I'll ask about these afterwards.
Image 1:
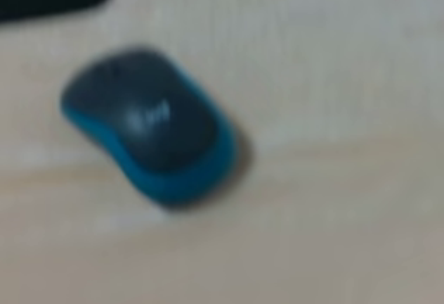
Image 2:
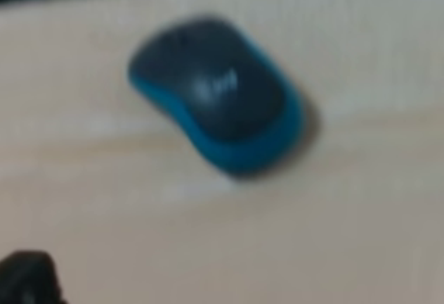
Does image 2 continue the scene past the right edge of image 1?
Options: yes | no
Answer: no
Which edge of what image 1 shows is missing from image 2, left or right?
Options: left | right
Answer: right
